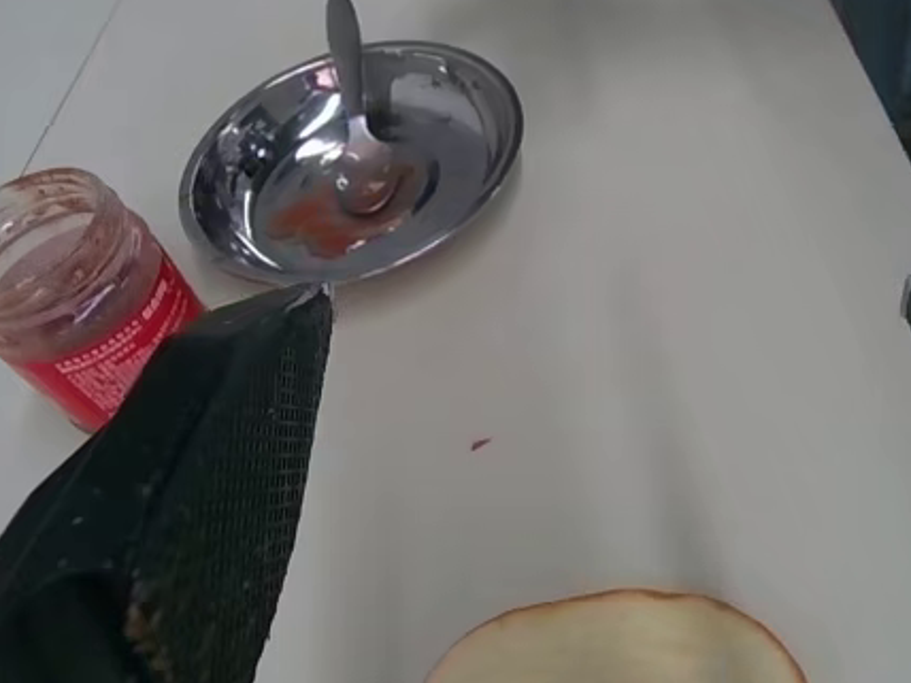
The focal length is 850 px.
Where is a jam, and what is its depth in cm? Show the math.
Location: (62, 303)
Edges: (0, 355), (130, 209)
Span in pixels = √((130 - 0)² + (355 - 209)²) = 195 px
True span ≈ 5.6 cm
Distance = focal length × true span / span in pixels = 850 × 5.6 / 195 = 24.4 cm
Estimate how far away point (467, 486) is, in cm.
25.8
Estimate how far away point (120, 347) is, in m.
0.26
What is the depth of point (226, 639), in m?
0.07
